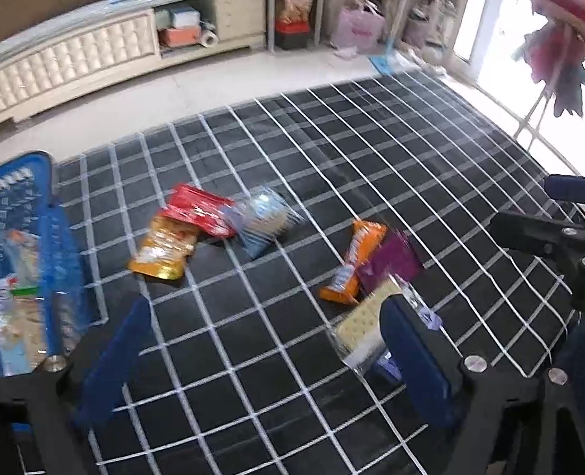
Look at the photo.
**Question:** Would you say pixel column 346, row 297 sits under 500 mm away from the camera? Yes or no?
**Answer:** Yes

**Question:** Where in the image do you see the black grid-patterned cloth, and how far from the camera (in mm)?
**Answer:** column 364, row 147, 459 mm

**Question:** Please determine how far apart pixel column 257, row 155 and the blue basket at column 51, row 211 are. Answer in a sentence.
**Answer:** It comes to 286 mm.

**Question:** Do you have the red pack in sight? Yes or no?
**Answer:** Yes

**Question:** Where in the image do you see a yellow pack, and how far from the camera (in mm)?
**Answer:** column 165, row 248, 331 mm

